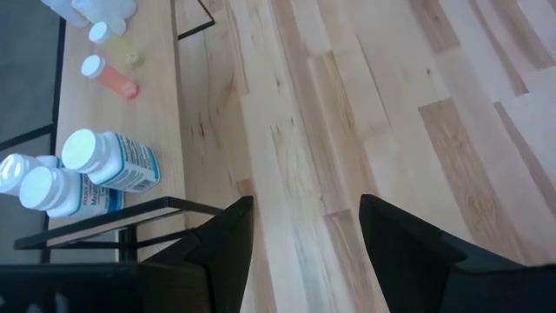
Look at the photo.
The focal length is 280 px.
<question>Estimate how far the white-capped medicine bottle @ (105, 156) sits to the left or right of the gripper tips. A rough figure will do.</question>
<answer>Something like 0.17 m to the left.</answer>
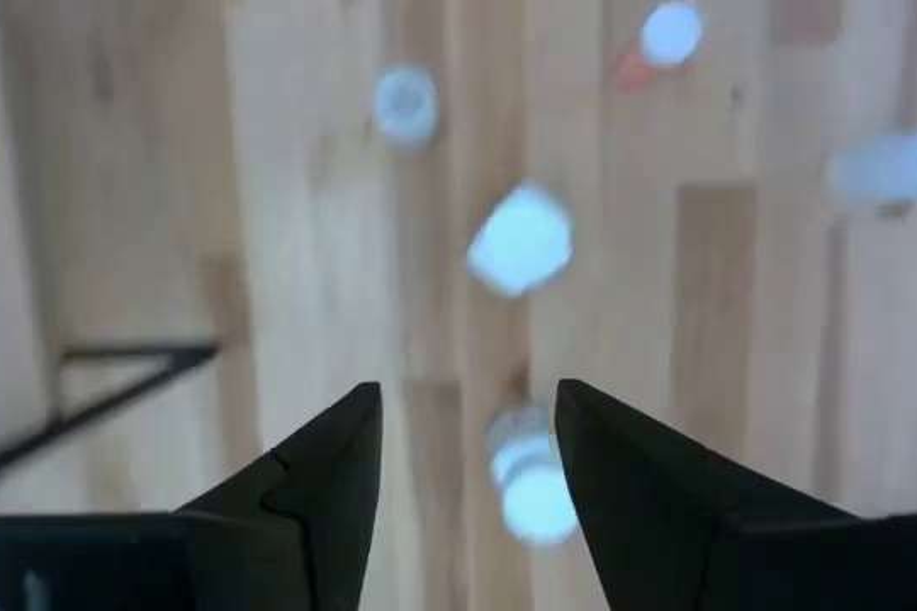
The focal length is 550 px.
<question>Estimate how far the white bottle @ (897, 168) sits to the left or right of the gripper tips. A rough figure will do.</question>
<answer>Something like 0.23 m to the right.</answer>
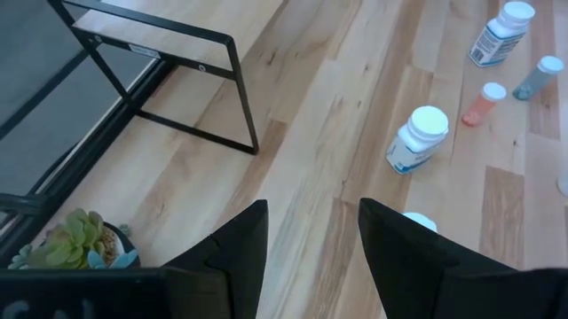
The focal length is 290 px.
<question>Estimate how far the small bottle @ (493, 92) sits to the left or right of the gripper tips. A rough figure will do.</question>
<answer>Something like 0.25 m to the right.</answer>
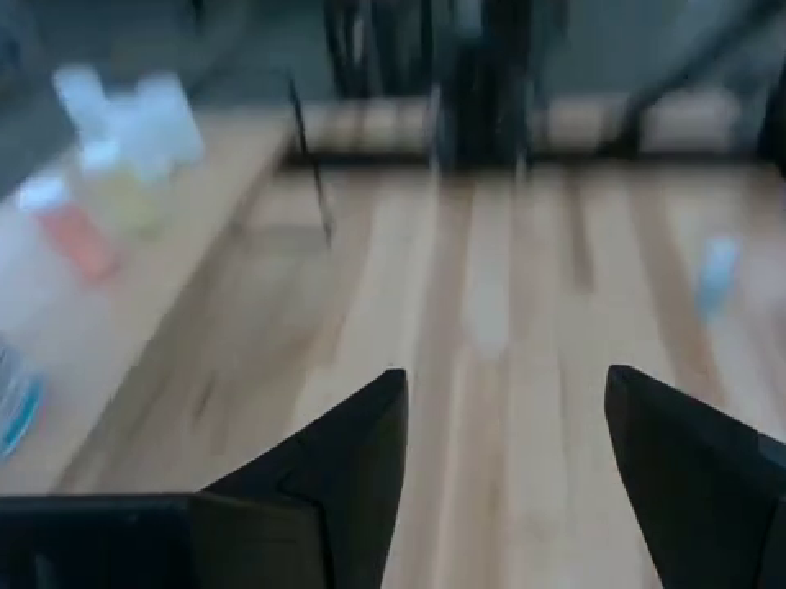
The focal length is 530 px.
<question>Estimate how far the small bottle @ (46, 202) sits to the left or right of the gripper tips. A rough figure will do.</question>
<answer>Something like 0.25 m to the left.</answer>
